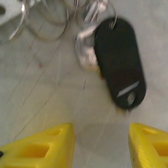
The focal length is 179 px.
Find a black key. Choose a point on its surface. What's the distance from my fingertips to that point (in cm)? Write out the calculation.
Where the fingertips would meet: pixel (101, 132), depth ≈ 9.3 cm
Black key: pixel (119, 62), depth ≈ 8.7 cm
Forward = object depth - fingertip depth = 8.7 - 9.3 = -0.6 cm
Right of the fingertips ≈ 0.9 cm
Down from the fingertips ≈ -3.6 cm
Distance = sqrt(forward^2 + right^2 + down^2) = sqrt((-0.6)^2 + 0.9^2 + (-3.6)^2) = 3.8 cm
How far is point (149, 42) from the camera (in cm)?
9.3
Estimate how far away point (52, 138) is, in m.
0.073
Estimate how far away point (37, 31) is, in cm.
7.8
